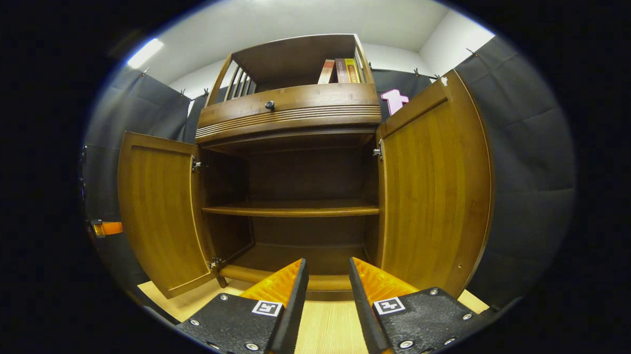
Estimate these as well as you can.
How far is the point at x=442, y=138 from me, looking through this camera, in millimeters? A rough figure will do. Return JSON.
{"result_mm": 159}
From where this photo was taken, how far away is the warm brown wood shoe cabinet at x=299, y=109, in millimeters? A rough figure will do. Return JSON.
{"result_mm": 409}
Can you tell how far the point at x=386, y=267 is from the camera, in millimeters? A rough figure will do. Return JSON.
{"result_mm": 338}
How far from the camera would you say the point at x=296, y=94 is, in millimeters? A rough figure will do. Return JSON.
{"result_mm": 417}
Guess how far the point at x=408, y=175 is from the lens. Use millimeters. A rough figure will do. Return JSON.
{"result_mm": 266}
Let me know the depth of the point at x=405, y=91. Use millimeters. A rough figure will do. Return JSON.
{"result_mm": 896}
